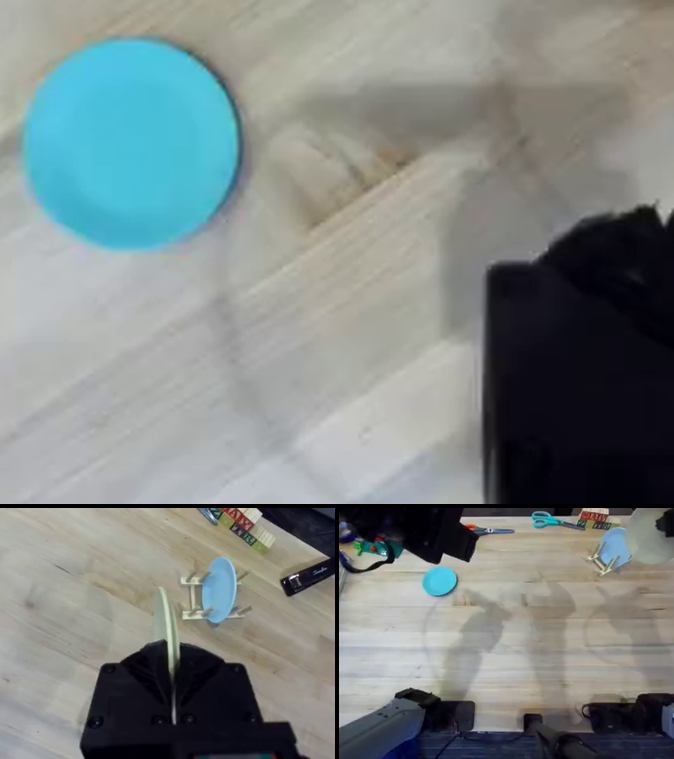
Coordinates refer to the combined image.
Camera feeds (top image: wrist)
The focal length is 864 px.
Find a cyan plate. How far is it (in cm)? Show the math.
Pixel: (132, 143)
Opposite edges: (22, 144), (243, 144)
Size in pixels = 243 - 22 = 221 px
Actual size ≈ 11.9 cm
Depth = focal length · actual size / size in pixels = 864 · 11.9 / 221 = 46.5 cm
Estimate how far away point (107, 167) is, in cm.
47.0
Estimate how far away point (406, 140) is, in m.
0.479
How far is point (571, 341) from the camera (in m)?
0.148
